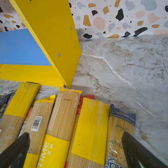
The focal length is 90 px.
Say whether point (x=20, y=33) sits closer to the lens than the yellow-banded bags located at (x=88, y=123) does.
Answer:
No.
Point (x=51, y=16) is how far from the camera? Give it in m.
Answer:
0.232 m.
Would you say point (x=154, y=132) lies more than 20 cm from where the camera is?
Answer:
Yes.
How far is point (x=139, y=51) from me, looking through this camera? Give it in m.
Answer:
0.399 m.
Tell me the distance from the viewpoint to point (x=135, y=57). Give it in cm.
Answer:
38.9 cm.
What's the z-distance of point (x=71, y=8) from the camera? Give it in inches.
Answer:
17.2 in.
